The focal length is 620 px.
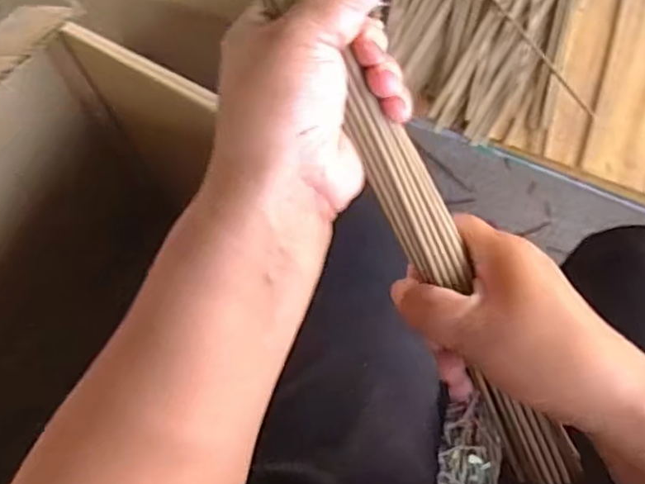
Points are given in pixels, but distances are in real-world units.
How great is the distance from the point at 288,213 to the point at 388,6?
1.105ft

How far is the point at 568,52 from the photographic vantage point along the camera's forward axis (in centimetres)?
49.0

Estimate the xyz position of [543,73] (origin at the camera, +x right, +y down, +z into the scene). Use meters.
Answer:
(0.176, -0.133, 0.474)

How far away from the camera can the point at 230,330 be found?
24.5 centimetres

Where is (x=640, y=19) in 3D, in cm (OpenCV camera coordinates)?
(26.9, -18.8, 49.7)

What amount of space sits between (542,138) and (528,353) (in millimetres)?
264

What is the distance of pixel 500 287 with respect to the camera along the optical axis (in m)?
0.256

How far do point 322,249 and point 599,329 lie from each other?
0.124 metres

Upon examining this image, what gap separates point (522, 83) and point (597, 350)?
284 millimetres

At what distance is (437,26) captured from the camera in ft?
1.628

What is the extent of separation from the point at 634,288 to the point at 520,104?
0.535ft

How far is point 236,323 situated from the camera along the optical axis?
0.804 feet

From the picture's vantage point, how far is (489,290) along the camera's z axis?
0.259 m

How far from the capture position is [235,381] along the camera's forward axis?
25.2cm

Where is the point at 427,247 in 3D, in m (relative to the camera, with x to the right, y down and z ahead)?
(0.048, 0.002, 0.272)

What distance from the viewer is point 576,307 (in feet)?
0.847

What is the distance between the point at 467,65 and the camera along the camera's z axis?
47.8 cm

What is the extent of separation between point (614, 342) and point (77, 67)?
0.555 metres
